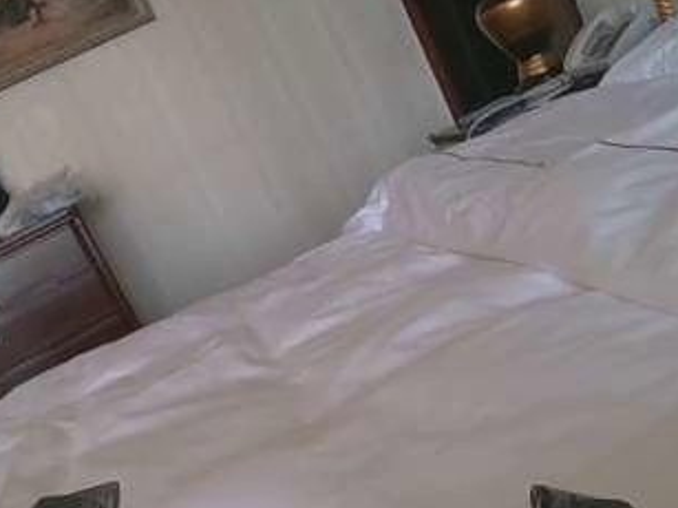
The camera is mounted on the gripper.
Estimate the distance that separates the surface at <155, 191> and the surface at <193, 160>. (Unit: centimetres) Around 20 cm
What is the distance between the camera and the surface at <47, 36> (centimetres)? Around 339 cm
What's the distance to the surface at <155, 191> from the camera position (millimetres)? Around 3544 mm
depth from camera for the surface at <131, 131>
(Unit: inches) Around 138 in
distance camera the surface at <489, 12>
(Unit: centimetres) Around 246 cm
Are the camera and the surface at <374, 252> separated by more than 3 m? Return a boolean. False
